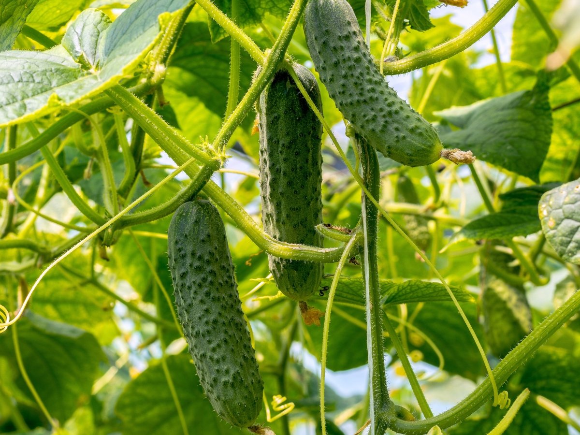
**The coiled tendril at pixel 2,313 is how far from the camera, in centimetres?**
58.7 cm

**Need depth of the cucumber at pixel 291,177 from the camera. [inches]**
19.6 in

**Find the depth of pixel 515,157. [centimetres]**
65.6 cm

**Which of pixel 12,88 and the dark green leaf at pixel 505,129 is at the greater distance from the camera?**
the dark green leaf at pixel 505,129

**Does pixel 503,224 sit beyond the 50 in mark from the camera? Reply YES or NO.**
NO

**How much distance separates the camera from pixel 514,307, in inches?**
27.6 in

